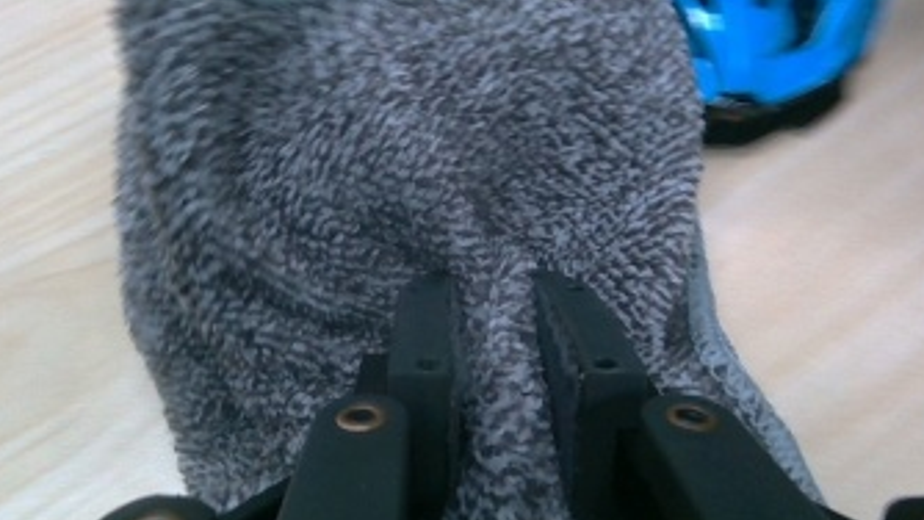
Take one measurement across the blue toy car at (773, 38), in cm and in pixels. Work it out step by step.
True span ≈ 4.0 cm
Edges: (690, 38), (872, 38)
Span in pixels = 872 - 690 = 182 px
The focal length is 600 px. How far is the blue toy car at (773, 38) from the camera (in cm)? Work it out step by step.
Depth = focal length × true span / span in pixels = 600 × 4.0 / 182 = 13.2 cm
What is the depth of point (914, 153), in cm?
14.2
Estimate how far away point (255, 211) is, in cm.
9.4
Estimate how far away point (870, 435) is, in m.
0.118
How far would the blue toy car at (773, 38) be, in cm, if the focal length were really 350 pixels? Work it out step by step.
Depth = focal length × true span / span in pixels = 350 × 4.0 / 182 = 7.7 cm
